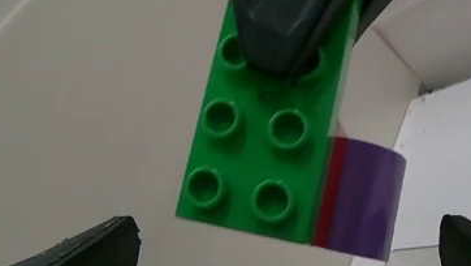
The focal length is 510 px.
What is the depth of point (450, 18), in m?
0.82
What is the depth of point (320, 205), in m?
0.13
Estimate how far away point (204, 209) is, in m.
0.11
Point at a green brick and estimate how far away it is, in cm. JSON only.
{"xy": [255, 174], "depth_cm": 11.4}
